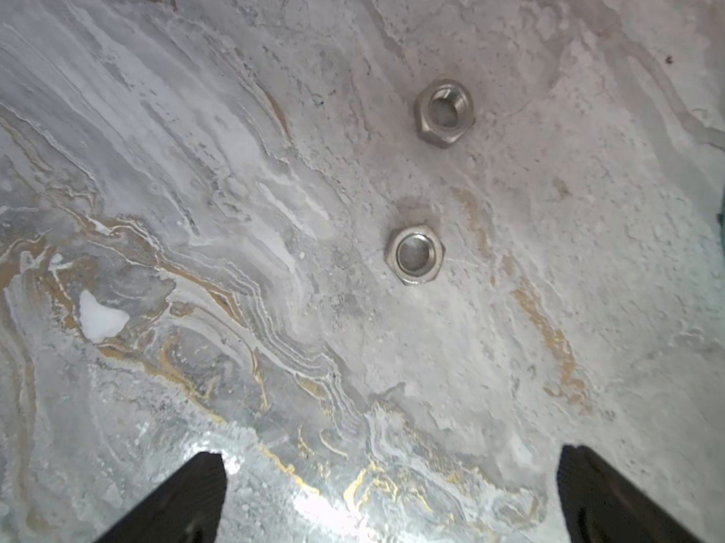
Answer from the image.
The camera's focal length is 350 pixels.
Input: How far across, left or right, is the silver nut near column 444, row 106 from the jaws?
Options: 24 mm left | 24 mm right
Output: 24 mm right
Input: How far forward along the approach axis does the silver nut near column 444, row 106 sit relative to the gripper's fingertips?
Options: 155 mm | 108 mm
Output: 108 mm
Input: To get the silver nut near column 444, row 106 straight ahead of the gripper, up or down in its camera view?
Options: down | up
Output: up
